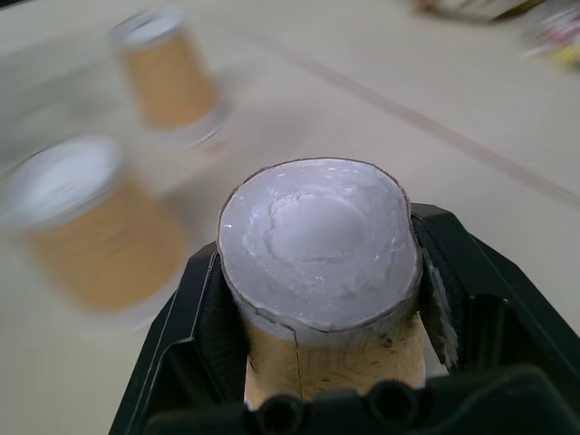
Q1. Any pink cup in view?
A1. Nope.

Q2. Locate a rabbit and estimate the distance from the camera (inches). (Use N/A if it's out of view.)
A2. N/A

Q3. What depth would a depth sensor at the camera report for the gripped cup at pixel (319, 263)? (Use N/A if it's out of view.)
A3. Approximately 3.0 inches.

